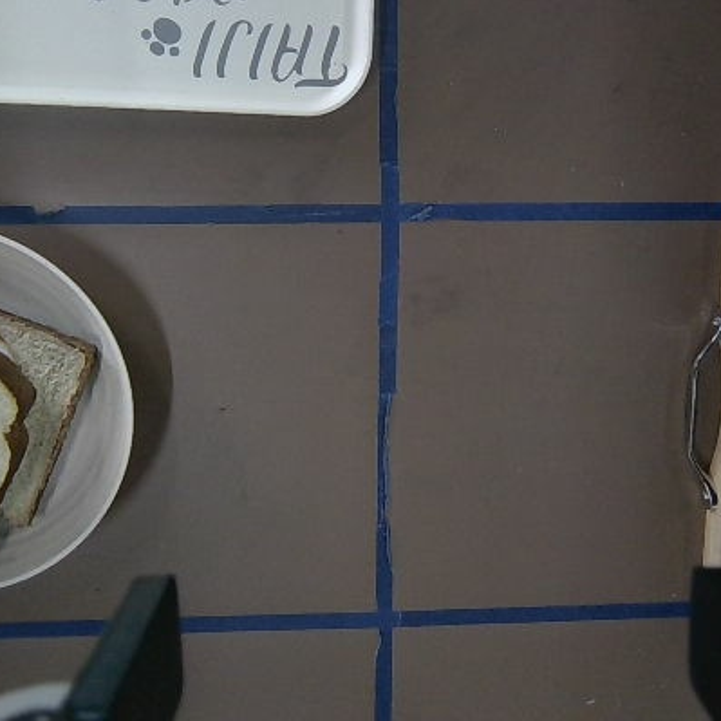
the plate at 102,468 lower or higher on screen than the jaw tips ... higher
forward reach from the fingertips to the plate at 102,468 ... 29.1cm
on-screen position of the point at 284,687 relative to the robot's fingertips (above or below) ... below
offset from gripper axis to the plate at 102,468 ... 15.7cm left / 6.8cm down
